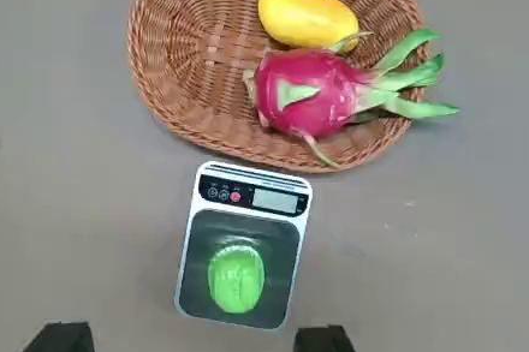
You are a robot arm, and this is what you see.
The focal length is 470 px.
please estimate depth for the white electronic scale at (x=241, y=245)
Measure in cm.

Around 59.1 centimetres

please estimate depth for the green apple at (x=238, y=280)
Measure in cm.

Around 51.7 centimetres

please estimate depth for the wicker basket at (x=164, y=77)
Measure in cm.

Around 57.4 centimetres

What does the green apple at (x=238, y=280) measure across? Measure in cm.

Around 6.3 centimetres

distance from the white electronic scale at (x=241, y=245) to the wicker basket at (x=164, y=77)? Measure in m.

Around 0.231 metres

